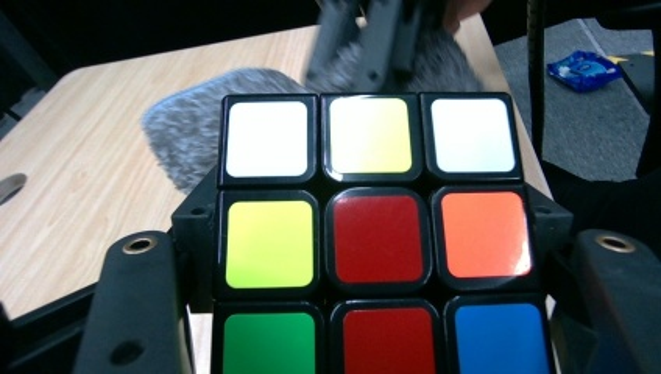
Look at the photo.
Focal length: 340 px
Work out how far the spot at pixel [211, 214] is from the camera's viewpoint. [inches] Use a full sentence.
In camera coordinates, the spot at pixel [211, 214] has a depth of 2.9 in.
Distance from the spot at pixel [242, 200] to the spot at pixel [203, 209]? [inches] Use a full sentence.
Between the spot at pixel [203, 209] and the spot at pixel [242, 200], the distance is 0.4 in.
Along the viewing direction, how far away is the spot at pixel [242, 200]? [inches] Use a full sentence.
The distance between the lens and the spot at pixel [242, 200] is 2.8 in.
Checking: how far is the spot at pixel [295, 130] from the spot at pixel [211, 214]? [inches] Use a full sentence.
The actual distance between the spot at pixel [295, 130] and the spot at pixel [211, 214] is close to 1.0 in.
